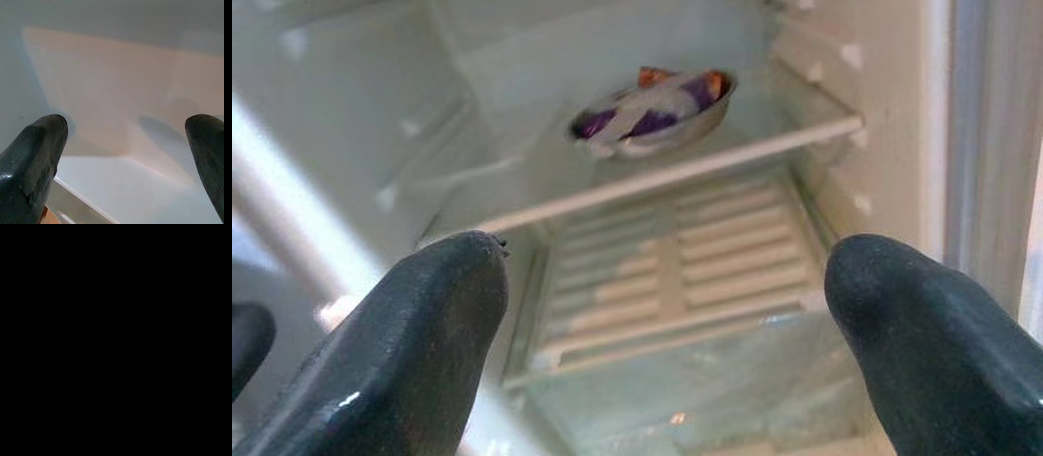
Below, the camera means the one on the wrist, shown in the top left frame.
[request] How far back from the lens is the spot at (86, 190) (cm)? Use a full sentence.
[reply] In camera coordinates, the spot at (86, 190) has a depth of 19.8 centimetres.
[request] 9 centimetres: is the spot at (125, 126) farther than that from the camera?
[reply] Yes.
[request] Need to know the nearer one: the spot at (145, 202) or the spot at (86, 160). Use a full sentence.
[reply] Comparing how far the spot at (145, 202) and the spot at (86, 160) are from the camera, the nearer is the spot at (145, 202).
